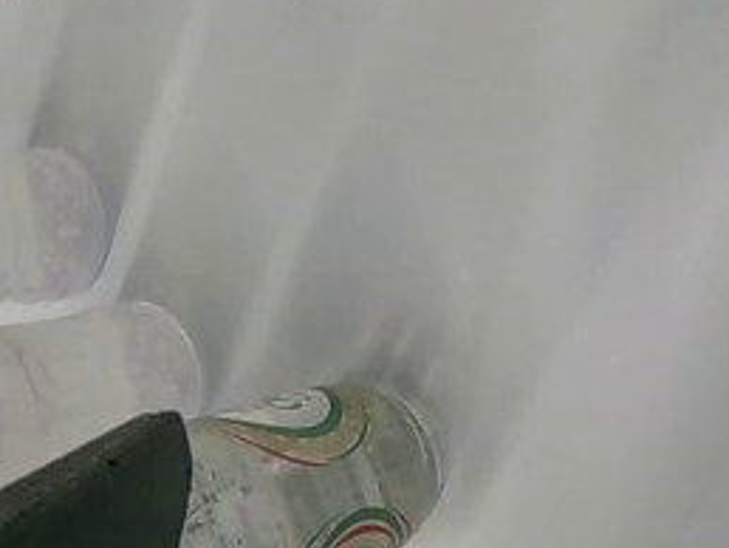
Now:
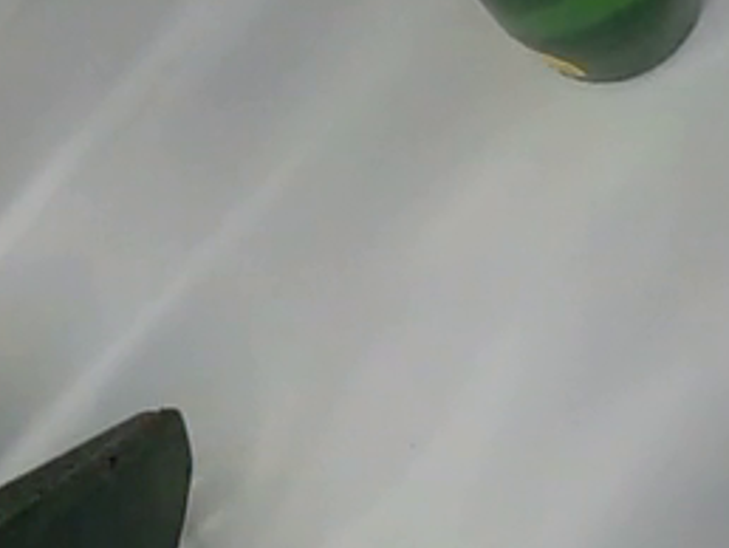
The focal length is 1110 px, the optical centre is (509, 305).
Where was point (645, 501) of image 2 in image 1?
out of view
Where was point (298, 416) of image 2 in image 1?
[478, 252]
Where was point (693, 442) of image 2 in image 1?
out of view
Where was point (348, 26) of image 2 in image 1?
out of view
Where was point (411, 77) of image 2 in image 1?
out of view
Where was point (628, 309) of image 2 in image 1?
out of view
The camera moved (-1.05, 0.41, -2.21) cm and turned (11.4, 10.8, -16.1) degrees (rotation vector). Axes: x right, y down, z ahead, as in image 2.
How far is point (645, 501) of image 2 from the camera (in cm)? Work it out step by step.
Match in image 1: out of view, so can't triangulate
Estimated depth ≈ 33.4 cm
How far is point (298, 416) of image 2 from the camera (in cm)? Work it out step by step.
Match in image 1: (478, 252)
Lens distortion: small
With the camera's turn undone = (478, 252) rotated by (-11.4, -10.8, 16.1) degrees = (251, 436)
Shift in x = 251 − 298 = -47 px
Pixels from centre = 251 − 509 = -258 px
Depth = (focal length × move right − pixels from centre × move ahead) ÷ shift = (1110 × (-1.05) − (-258) × (-2.21)) ÷ (-47) = (-1165.5 − 570.18) ÷ (-47) = -1735.68 ÷ (-47) = 36.9 cm
